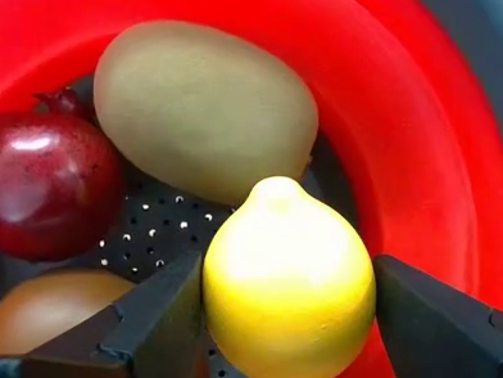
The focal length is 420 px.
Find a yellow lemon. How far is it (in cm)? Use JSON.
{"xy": [289, 286], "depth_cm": 8.4}
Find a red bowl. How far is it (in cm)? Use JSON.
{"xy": [7, 35], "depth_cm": 11.9}
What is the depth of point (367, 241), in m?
0.143
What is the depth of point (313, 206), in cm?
9.2
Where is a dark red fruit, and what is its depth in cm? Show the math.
Position in the image: (40, 179)
Edges: (42, 115), (42, 260)
Apparent span = 260 - 115 = 145 px
True span ≈ 4.2 cm
Depth = focal length × true span / apparent span = 420 × 4.2 / 145 = 12.2 cm
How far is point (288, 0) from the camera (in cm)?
11.9
